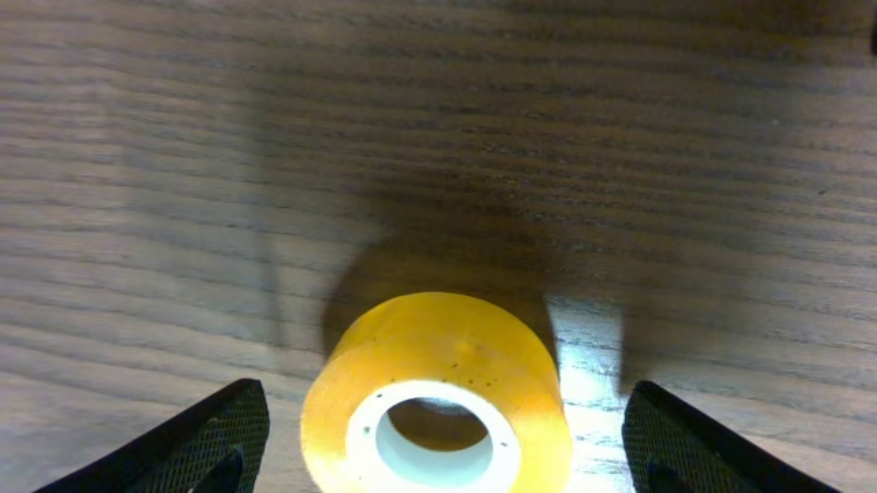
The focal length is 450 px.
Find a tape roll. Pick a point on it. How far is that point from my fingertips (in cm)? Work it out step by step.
Where the fingertips would meet: at (438, 404), depth: about 9.5 cm
Tape roll: at (440, 347), depth: about 8.2 cm
Ahead = object depth - fingertip depth = 8.2 - 9.5 = -1.3 cm
Right of the fingertips: about 0.1 cm
Down from the fingertips: about -1.5 cm
Distance = sqrt(ahead^2 + right^2 + down^2) = sqrt((-1.3)^2 + 0.1^2 + (-1.5)^2) = 2.0 cm
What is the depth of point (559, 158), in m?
0.085
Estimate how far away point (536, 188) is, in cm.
8.8
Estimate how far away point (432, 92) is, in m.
0.084
